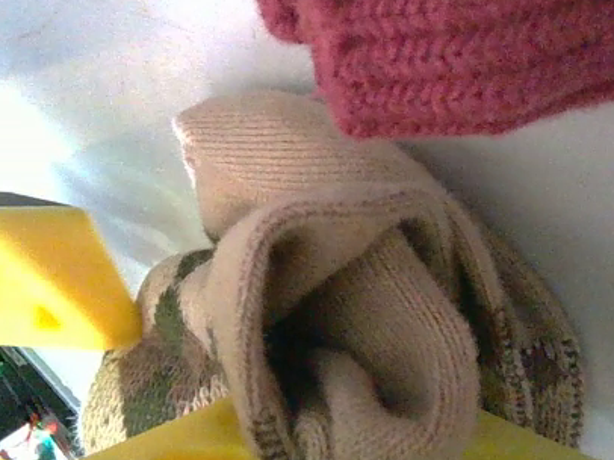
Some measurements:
Measured from the camera, pixel (21, 450) is 486 millimetres away.
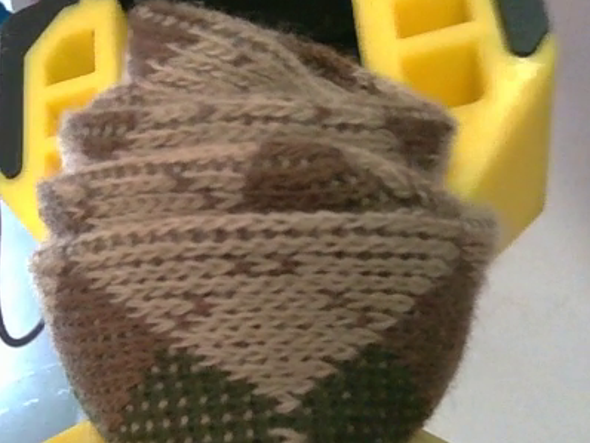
Measured from the camera, pixel (356, 228) is 57 millimetres away.
